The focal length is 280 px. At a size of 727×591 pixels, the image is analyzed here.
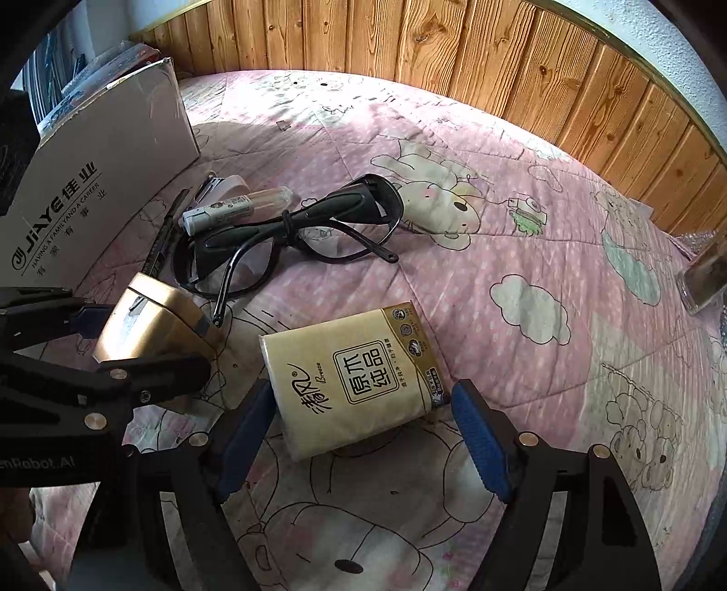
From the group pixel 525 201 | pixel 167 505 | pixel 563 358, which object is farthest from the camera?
pixel 525 201

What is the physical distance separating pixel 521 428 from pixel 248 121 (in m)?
0.380

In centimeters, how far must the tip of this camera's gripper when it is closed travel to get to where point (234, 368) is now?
7.1

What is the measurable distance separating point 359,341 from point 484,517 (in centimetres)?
11.1

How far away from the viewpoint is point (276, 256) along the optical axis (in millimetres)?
165

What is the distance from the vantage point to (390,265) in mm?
164

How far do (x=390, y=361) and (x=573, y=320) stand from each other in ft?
0.431

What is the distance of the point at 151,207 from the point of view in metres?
0.194

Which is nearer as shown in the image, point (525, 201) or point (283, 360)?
point (283, 360)

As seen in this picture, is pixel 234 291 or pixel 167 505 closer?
pixel 167 505

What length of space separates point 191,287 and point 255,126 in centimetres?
21.3

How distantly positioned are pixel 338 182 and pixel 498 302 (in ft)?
0.471

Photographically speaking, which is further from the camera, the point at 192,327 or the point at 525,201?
the point at 525,201

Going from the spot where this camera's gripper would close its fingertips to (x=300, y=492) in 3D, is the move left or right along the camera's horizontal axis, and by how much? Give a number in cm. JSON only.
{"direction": "left", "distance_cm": 3.1}

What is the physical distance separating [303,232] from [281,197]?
32mm

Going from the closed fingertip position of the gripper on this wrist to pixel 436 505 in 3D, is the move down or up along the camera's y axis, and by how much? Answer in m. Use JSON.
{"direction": "down", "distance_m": 0.059}

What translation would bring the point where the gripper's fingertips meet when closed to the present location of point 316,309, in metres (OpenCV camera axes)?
(-0.027, -0.035, 0.023)

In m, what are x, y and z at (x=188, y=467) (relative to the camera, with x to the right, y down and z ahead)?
(-0.052, 0.048, 0.061)

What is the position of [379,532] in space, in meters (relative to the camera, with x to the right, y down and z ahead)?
(0.008, 0.106, 0.100)

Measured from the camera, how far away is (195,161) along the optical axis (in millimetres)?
220

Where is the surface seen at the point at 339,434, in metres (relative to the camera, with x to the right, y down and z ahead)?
(-0.009, 0.050, 0.102)

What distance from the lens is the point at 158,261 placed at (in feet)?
0.516

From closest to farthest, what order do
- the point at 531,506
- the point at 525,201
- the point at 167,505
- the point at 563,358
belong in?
the point at 531,506 → the point at 167,505 → the point at 563,358 → the point at 525,201

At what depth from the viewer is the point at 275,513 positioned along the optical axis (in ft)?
0.338

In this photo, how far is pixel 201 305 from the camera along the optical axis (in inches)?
5.80

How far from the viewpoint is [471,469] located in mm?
113

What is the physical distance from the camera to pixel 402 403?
110 mm
